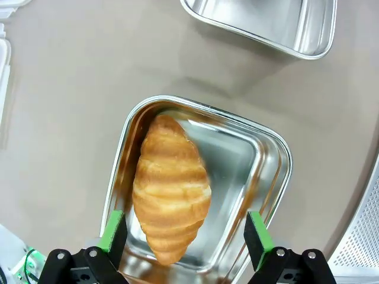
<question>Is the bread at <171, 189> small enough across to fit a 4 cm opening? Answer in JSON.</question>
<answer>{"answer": false}</answer>
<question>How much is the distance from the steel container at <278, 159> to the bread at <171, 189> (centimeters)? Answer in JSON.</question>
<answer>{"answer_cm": 8.8}</answer>
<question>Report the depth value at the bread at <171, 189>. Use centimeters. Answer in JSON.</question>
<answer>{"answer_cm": 16.8}</answer>
